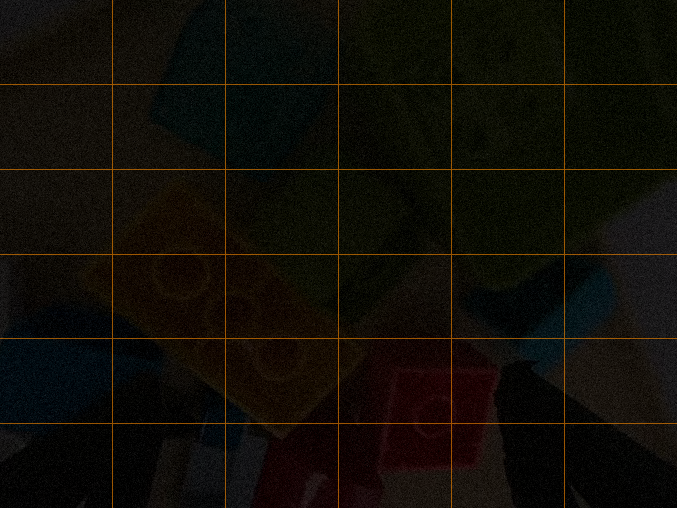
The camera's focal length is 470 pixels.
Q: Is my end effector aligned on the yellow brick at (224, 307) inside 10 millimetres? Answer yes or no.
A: no
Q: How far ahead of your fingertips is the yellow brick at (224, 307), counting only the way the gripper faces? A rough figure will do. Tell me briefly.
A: 27 millimetres from the fingertips.
